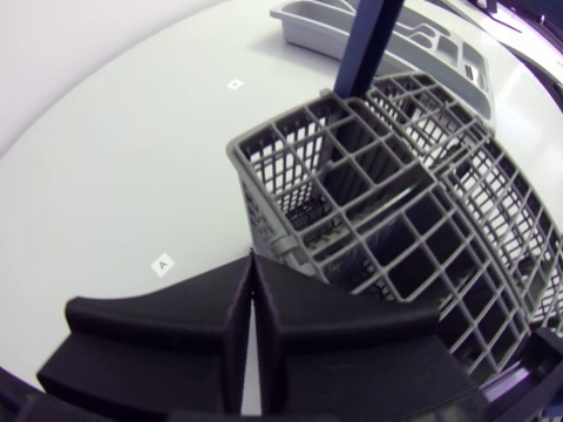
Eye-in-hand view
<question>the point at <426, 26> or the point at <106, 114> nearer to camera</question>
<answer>point at <106, 114></answer>
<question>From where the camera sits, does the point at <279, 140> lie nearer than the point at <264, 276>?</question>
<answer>no</answer>
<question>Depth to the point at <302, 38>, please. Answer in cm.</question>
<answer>32.8</answer>
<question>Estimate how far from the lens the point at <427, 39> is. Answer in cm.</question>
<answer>32.2</answer>
